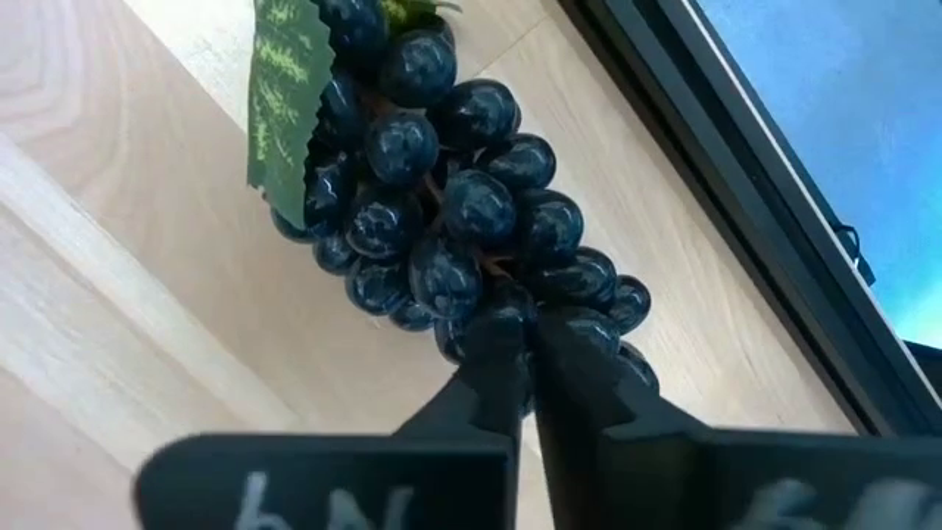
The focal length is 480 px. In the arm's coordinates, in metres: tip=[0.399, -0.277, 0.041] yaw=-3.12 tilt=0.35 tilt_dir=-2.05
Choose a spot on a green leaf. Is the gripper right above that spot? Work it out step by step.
Green leaf: pixel (287, 102)
Spot straight below the gripper: (478, 316)
Gap right in the picture ≈ -0.049 m
Gap up in the picture ≈ 0.053 m
Picture right, in the arm's axes = (cos(yaw), sin(yaw)) = (cos(-3.12), sin(-3.12)) = (-1.000, -0.022)
Picture up, in the arm's axes = (-sin(yaw), cos(yaw)) = (0.022, -1.000)
Move = gap right · picture right + gap up · picture up = -0.049 · (-1.000, -0.022) + 0.053 · (0.022, -1.000) = (0.050, -0.052) m
New position = tip + move = (0.399, -0.277) + (0.050, -0.052) = (0.449, -0.329) m
Length of the move = √(0.050² + (-0.052)²) = 0.072 m
Lined up (within 0.02 m)? 0.072 ≥ 0.02, so no
